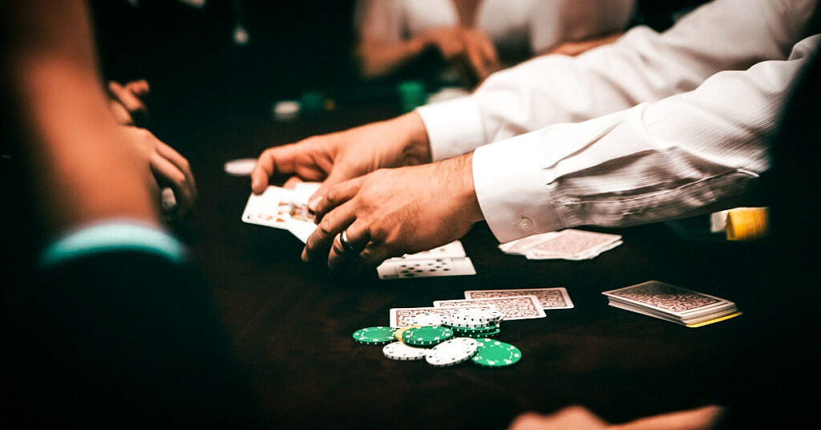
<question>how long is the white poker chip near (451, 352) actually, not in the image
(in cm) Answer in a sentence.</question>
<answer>It measures roughly 4.0 cm.</answer>
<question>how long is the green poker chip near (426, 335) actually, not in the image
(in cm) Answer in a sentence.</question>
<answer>It measures roughly 3.7 cm.</answer>
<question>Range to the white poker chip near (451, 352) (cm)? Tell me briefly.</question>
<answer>52.0 cm.</answer>
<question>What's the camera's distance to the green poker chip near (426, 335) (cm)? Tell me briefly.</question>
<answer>53.9 cm from the camera.</answer>
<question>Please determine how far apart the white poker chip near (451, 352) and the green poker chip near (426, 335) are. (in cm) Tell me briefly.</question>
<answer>Estimated: 2.7 cm.</answer>
